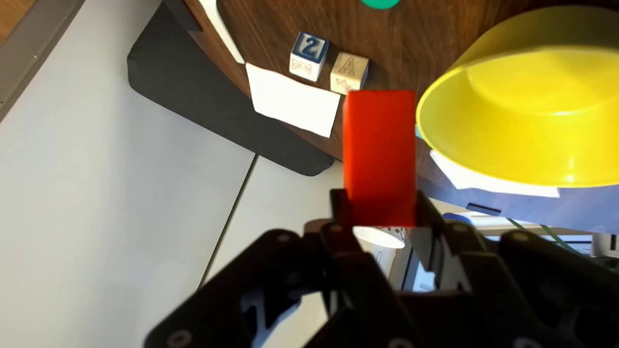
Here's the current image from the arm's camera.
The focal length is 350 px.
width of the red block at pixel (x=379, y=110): 3 centimetres
